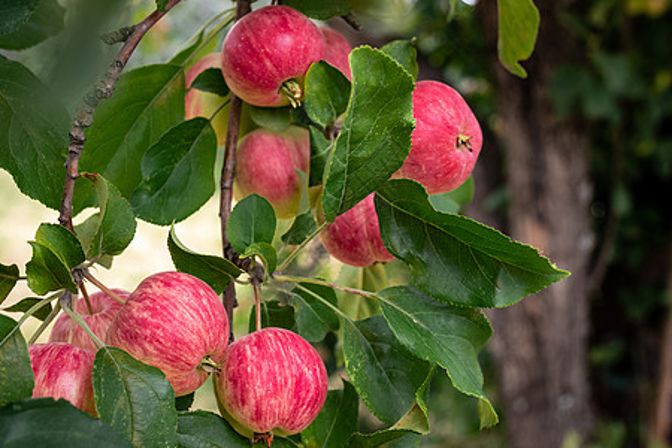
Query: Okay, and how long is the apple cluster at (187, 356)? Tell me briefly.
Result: Probably 143 mm.
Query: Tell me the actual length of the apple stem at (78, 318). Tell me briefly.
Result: About 33 mm.
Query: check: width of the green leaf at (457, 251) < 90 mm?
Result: yes
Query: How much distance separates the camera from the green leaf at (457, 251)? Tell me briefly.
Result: Around 582 mm.
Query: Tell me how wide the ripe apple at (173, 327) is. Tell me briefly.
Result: Maybe 56 mm.
